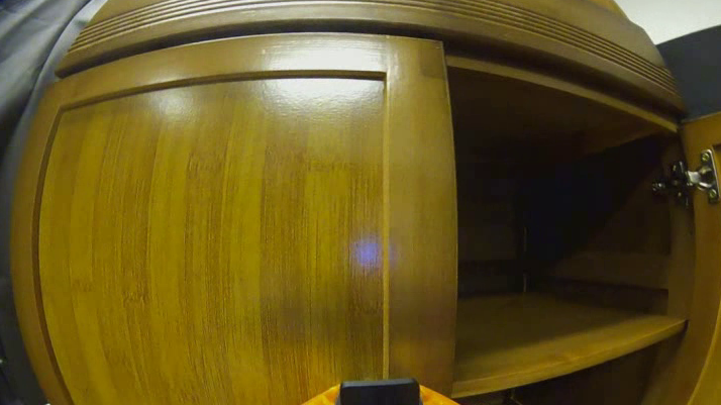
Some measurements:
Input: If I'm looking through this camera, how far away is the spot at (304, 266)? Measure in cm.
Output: 13.3 centimeters.
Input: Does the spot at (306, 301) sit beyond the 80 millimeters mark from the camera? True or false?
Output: True.
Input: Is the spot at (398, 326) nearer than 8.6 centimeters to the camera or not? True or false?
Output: False.
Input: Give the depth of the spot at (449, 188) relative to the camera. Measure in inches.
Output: 5.7 inches.
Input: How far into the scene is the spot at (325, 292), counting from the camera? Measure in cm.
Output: 13.3 centimeters.
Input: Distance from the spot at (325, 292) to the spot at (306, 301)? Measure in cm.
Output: 1.0 centimeters.
